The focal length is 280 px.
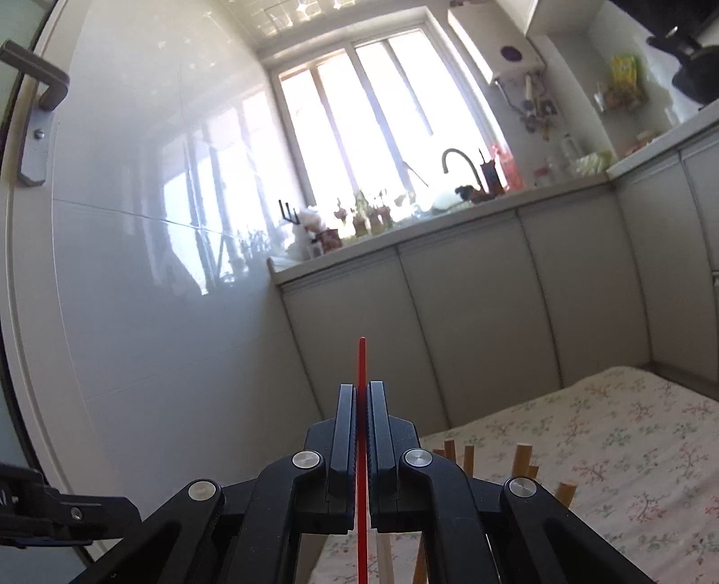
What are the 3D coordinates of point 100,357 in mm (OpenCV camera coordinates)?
(-334, 73, 305)

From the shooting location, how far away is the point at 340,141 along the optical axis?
1.51 meters

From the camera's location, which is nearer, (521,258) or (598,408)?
(598,408)

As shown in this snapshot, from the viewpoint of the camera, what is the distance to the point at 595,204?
81.9 cm

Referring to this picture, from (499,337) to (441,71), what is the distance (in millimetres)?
1523

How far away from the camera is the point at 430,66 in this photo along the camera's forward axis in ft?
4.73

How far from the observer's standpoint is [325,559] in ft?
0.95

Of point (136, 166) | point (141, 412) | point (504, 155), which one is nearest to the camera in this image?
point (141, 412)

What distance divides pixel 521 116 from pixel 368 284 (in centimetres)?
130.3

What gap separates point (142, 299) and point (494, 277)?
892 mm

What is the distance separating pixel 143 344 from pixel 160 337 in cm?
4.4

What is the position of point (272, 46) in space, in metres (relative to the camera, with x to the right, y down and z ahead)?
(-0.556, -1.618, 1.482)

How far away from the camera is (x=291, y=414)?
78.9cm

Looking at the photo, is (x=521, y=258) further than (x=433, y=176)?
No

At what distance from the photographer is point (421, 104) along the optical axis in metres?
1.46

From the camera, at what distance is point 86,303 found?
0.984 feet

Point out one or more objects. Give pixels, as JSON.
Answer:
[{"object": "red spoon", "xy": [361, 368]}]

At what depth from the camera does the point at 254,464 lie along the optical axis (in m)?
0.56
